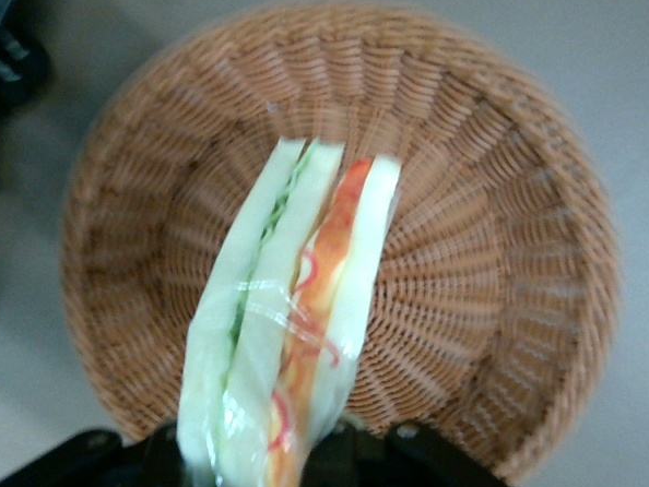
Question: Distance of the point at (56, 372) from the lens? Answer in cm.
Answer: 31.0 centimetres

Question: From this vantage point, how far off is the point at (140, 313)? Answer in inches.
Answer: 10.4 inches

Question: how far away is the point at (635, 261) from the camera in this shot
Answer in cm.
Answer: 25.0 centimetres

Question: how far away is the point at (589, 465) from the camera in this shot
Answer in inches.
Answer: 10.9 inches

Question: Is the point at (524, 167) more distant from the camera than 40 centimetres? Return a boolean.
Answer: false

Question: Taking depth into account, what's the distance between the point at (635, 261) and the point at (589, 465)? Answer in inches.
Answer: 5.5 inches

